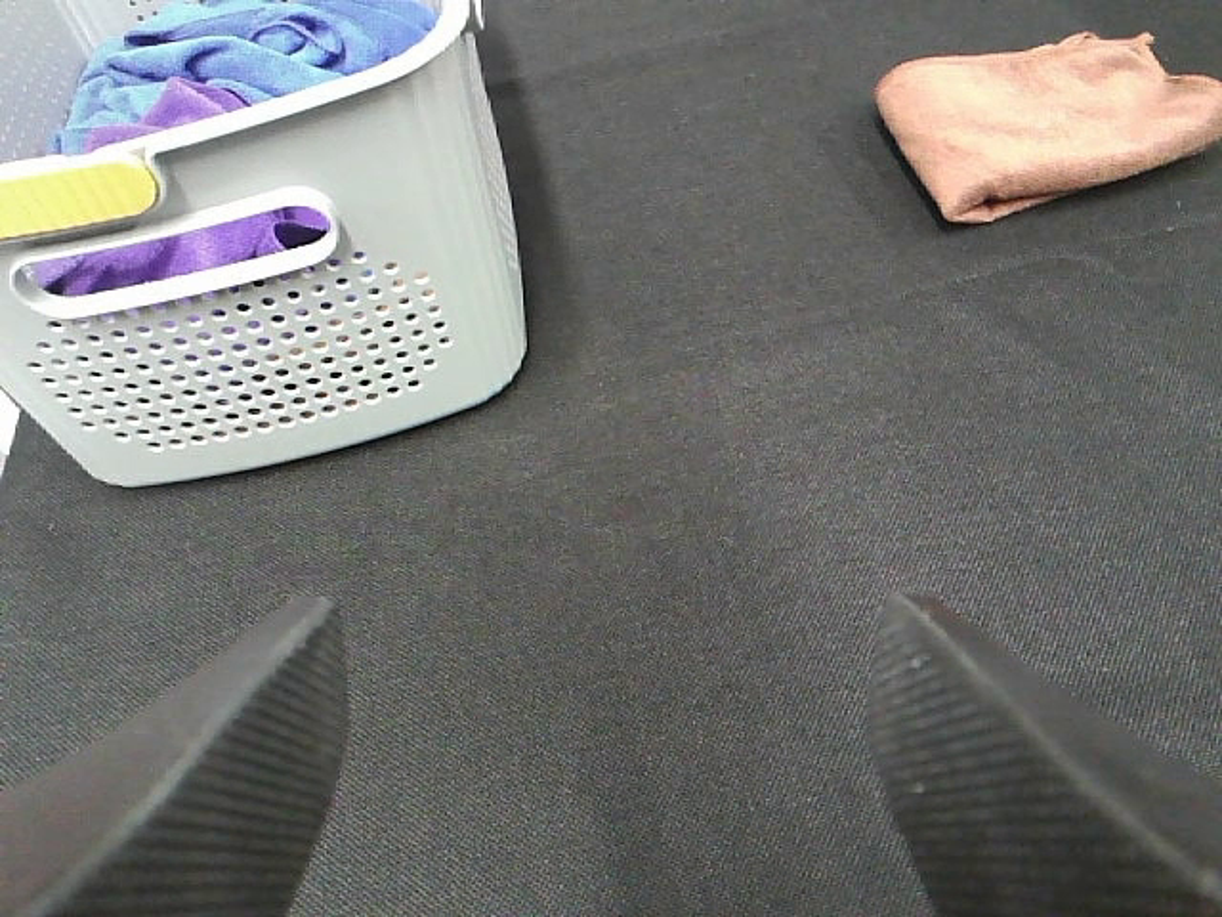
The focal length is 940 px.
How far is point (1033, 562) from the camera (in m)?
0.39
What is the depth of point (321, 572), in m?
0.42
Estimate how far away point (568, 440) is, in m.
0.46
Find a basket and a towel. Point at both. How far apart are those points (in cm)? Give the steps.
Basket: at (367, 333), depth ≈ 40.8 cm
Towel: at (1020, 128), depth ≈ 53.1 cm
Difference across the image ≈ 35.7 cm
Depth difference = 53.1 - 40.8 = 12.3 cm
Distance = √(difference across the image² + depth difference²) = √(35.7² + 12.3²) = 37.8 cm
